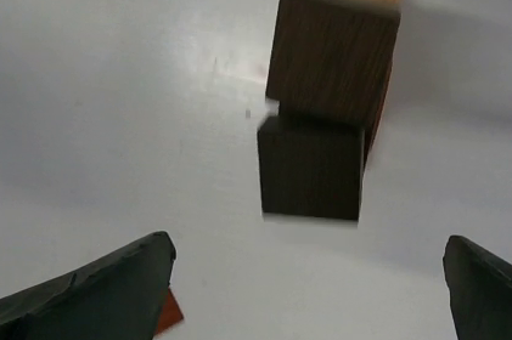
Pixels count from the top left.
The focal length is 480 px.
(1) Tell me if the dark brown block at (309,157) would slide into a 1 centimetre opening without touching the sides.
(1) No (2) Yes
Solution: (1)
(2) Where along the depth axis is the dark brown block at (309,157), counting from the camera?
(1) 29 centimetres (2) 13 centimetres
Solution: (2)
